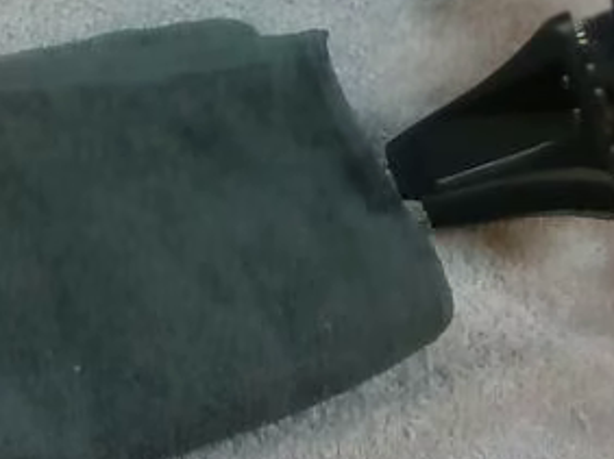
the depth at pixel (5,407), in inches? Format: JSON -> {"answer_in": 14.1}
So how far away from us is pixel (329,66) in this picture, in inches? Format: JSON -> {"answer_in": 18.7}
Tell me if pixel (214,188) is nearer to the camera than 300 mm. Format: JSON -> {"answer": false}
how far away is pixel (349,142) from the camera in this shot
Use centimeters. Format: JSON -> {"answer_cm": 46.7}
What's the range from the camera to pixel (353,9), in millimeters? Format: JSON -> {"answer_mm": 512}
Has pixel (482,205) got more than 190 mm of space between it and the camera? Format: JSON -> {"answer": true}
